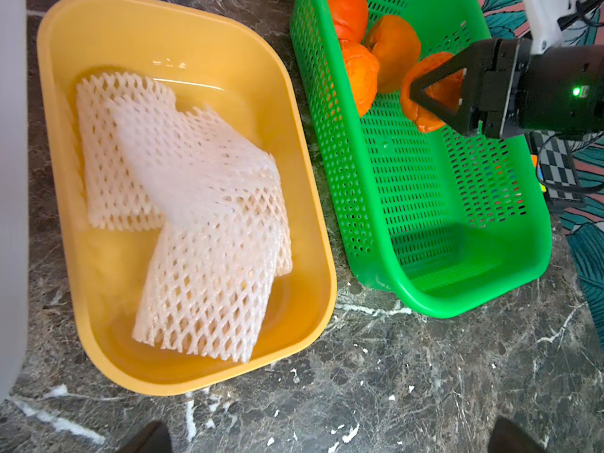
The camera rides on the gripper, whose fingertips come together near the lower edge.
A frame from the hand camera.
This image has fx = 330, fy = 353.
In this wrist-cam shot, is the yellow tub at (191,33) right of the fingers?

no

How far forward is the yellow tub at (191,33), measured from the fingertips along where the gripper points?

Around 23.4 centimeters forward.

